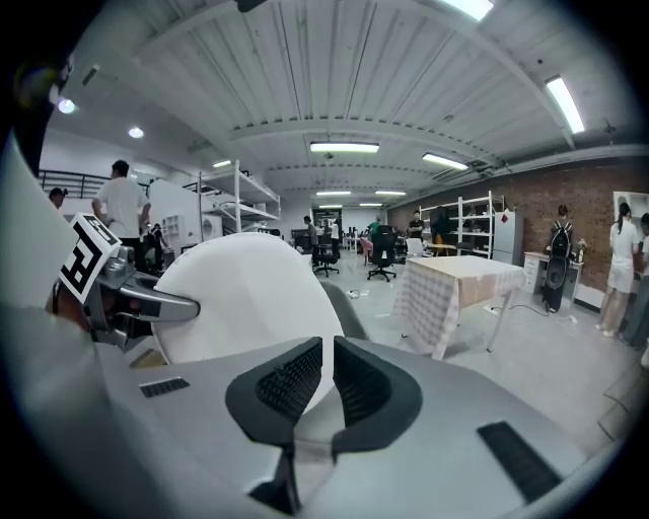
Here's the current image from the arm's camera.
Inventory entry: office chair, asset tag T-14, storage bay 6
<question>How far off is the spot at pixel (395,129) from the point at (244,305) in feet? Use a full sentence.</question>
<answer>The spot at pixel (395,129) lies at a distance from the point at (244,305) of about 10.8 feet.</answer>
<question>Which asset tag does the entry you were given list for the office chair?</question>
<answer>Asset tag T-14</answer>
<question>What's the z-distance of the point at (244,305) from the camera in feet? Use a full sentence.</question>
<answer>The point at (244,305) lies at roughly 0.6 feet from the camera.</answer>
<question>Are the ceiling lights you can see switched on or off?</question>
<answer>The ceiling lights are switched on.</answer>
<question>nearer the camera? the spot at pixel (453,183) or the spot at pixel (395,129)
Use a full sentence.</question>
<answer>The spot at pixel (453,183) and the spot at pixel (395,129) differ in depth, and the closer of them is the spot at pixel (395,129).</answer>
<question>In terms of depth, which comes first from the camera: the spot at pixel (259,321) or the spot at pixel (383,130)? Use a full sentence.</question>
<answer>Weighing the spot at pixel (259,321) against the spot at pixel (383,130) for camera distance, the nearer is the spot at pixel (259,321).</answer>
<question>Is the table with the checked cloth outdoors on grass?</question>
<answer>No, it is indoors on a pale, smooth floor.</answer>
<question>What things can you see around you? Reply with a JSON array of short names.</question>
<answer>["gripper fingers", "white chair", "table with checked cloth", "black office chair", "white shelves", "people", "ceiling lights", "brick wall", "black-and-white square marker"]</answer>
